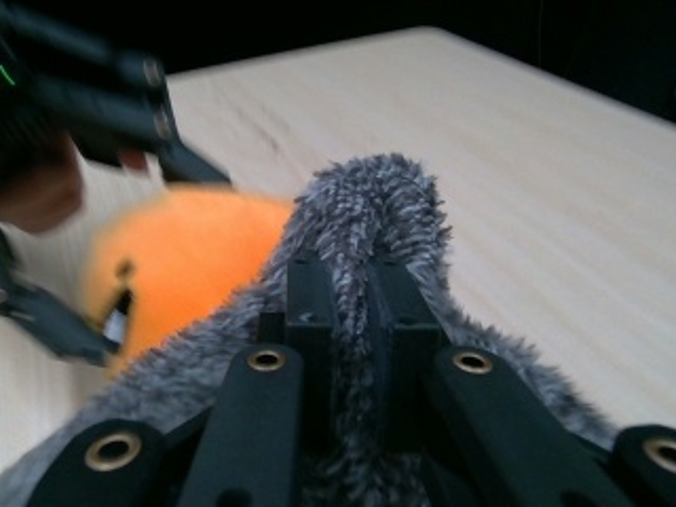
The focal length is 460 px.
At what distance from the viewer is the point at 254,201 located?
0.494 ft

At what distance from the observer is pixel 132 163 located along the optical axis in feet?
0.556

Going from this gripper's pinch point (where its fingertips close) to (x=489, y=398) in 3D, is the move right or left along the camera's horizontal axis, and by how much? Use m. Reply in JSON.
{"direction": "right", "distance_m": 0.021}

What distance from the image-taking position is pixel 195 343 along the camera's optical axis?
0.290 feet

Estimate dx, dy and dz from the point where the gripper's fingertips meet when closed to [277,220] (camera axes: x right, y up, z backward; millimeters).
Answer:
(-18, 17, -37)

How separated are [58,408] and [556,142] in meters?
0.426

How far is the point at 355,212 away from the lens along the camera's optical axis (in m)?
0.106

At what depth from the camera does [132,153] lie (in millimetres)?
161

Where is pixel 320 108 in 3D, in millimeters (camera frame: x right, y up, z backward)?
(-19, 143, -452)

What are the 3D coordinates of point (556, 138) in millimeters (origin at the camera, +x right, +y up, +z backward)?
(193, 103, -427)

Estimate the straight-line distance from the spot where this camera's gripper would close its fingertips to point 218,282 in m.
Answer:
0.049

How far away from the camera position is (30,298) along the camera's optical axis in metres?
0.129

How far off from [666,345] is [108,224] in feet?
1.127

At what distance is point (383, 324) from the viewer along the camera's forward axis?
77mm

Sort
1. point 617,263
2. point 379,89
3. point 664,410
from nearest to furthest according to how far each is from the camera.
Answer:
1. point 664,410
2. point 617,263
3. point 379,89

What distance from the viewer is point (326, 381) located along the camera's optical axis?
0.238ft

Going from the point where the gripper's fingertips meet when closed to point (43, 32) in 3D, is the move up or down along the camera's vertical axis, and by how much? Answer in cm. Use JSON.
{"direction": "up", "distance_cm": 8.3}

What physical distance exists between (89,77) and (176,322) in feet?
0.310

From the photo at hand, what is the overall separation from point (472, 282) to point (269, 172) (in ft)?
0.583

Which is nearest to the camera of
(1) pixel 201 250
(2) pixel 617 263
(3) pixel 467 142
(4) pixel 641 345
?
(1) pixel 201 250

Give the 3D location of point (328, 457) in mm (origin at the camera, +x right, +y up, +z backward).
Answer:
(-2, -34, -76)

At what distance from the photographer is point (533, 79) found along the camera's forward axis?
53.1cm

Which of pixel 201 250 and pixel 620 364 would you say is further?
pixel 620 364

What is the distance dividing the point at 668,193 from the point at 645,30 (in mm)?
1339

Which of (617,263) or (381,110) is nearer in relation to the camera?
(617,263)

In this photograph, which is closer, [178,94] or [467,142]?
[467,142]

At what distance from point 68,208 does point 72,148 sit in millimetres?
30
